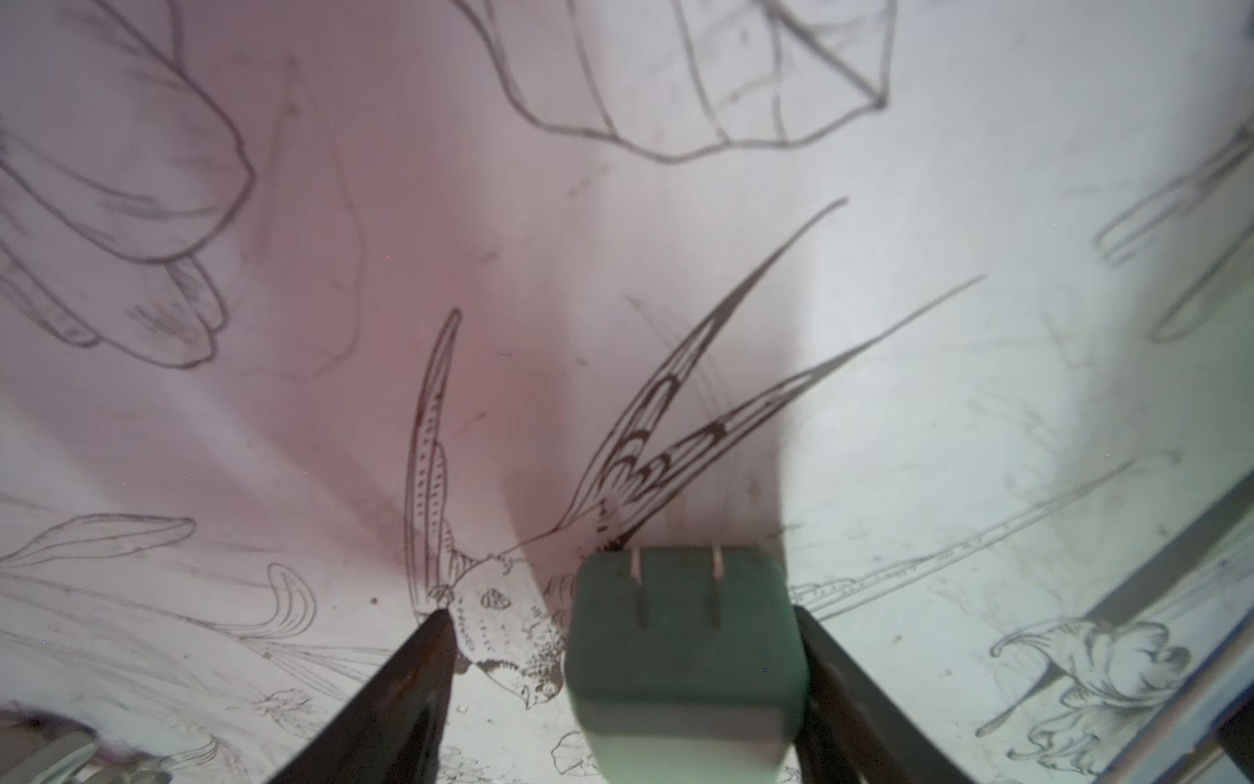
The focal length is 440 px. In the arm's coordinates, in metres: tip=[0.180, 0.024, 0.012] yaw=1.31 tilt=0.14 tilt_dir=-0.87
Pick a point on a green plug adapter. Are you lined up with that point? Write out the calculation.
Green plug adapter: pixel (686, 654)
Where the gripper would land: (618, 635)
Error right in the picture: about 0.013 m
Error up in the picture: about 0.015 m (measured in the arm's xy plane; from this camera angle, the point appears below the landing spot)
Picture right, in the arm's axes = (cos(yaw), sin(yaw)) = (cos(1.31), sin(1.31)) = (0.258, 0.966)
Picture up, in the arm's axes = (-sin(yaw), cos(yaw)) = (-0.966, 0.258)
Move = error right * picture right + error up * picture up = 0.013 * (0.258, 0.966) + 0.015 * (-0.966, 0.258) = (-0.011, 0.016) m
Goal = tip + move = (0.180, 0.024) + (-0.011, 0.016) = (0.169, 0.040) m
Distance to move = sqrt((-0.011)^2 + 0.016^2) = 0.019 m
Lined up (within 0.02 m)? 0.019 < 0.02, so yes
